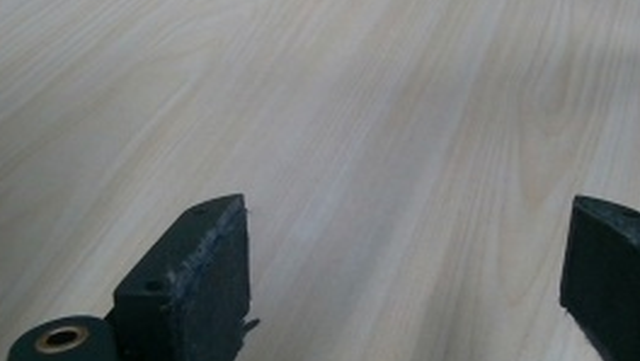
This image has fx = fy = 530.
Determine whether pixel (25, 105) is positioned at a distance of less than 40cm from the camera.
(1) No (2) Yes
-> 2
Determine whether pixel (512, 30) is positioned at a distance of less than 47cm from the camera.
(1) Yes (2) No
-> 1
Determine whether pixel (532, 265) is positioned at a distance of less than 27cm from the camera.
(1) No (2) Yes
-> 2
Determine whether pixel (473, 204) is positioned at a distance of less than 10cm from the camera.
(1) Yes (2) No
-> 2
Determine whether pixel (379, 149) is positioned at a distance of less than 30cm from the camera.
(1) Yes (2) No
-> 1
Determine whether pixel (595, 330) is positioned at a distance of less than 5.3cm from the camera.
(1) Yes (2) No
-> 2
